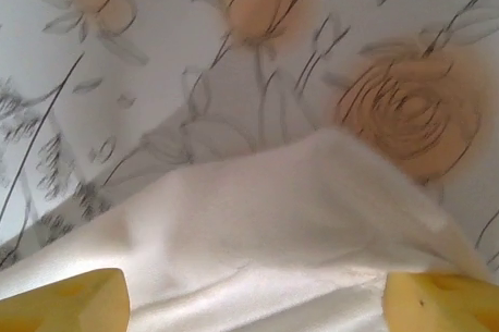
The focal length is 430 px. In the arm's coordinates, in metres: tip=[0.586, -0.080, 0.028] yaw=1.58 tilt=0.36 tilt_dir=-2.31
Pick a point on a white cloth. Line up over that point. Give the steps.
White cloth: at (256, 259)
Spot straight below the gripper: (263, 277)
Gap right in the image ≈ -0.002 m
Gap up in the image ≈ 0.004 m
Image right, in the arm's axes = (cos(yaw), sin(yaw)) = (cos(1.58), sin(1.58)) = (-0.009, 1.000)
Image up, in the arm's axes = (-sin(yaw), cos(yaw)) = (-1.000, -0.009)
Move = gap right × image right + gap up × image up = -0.002 × (-0.009, 1.000) + 0.004 × (-1.000, -0.009) = (-0.004, -0.002) m
New position = tip + move = (0.586, -0.080) + (-0.004, -0.002) = (0.582, -0.082) m
Distance to move = √((-0.004)² + (-0.002)²) = 0.004 m
Lined up to begin with (within 0.02 m)? 0.004 < 0.02, so yes
